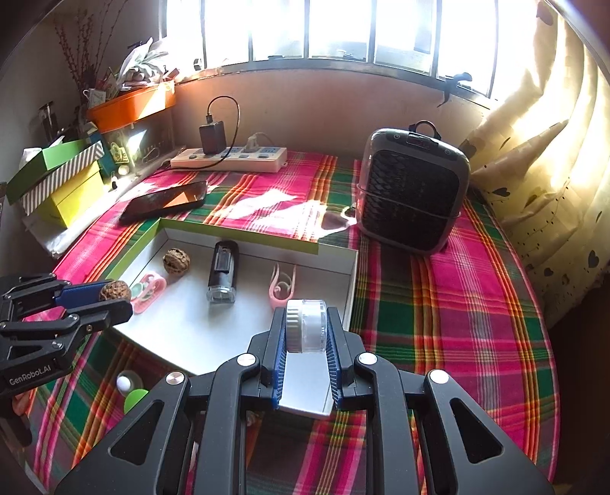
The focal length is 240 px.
Question: Getting the walnut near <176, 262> to the white cap near <305, 315> means moving it which way on screen, right or left?
A: right B: left
Answer: A: right

Question: Does the white cap near <305, 315> span more than 2 inches in width?
A: Yes B: No
Answer: B: No

Question: In comparison to the walnut, how is the white cap near <305, 315> placed relative to the camera: closer or farther?
A: farther B: closer
Answer: B: closer

